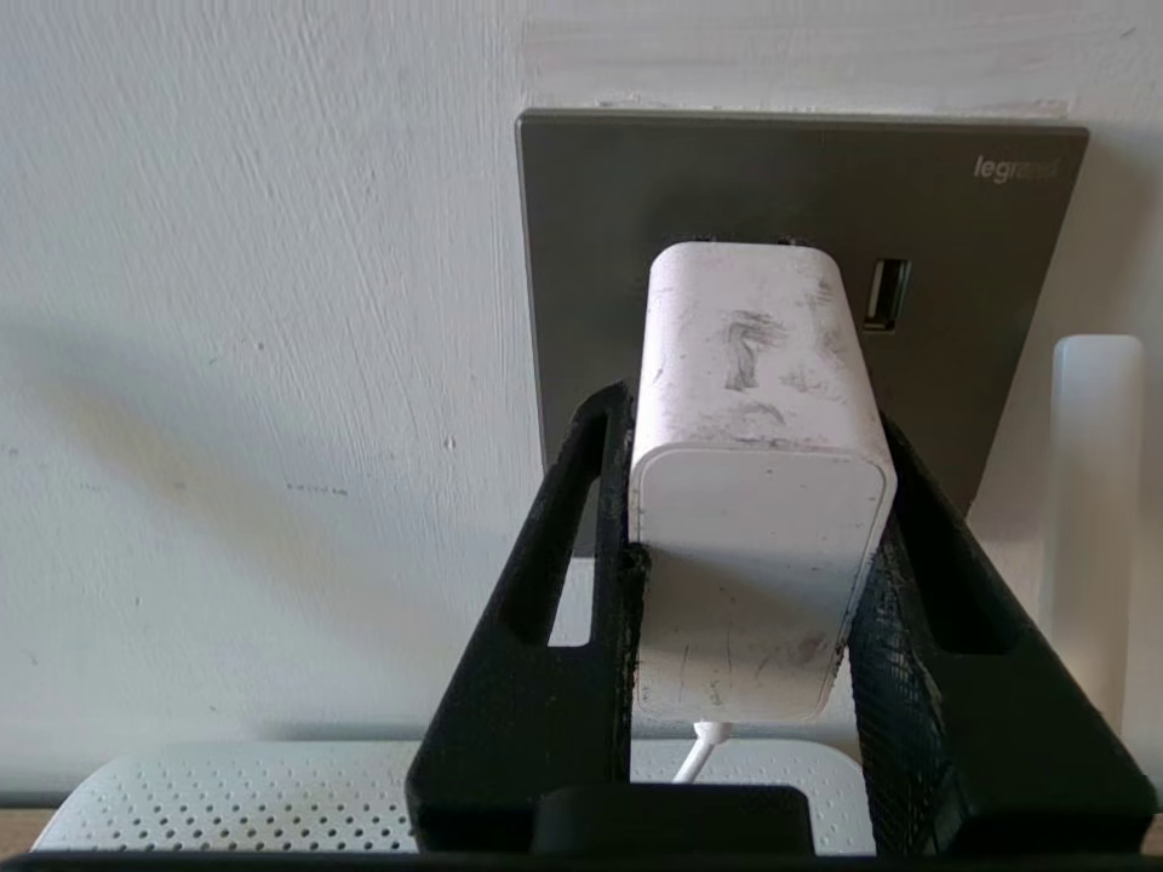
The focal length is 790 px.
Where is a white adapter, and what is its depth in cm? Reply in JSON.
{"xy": [761, 470], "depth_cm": 9.2}
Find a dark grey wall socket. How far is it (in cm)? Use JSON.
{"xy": [928, 198], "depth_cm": 12.8}
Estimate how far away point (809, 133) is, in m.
0.123
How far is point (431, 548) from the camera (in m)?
0.182
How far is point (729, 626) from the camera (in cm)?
10.8
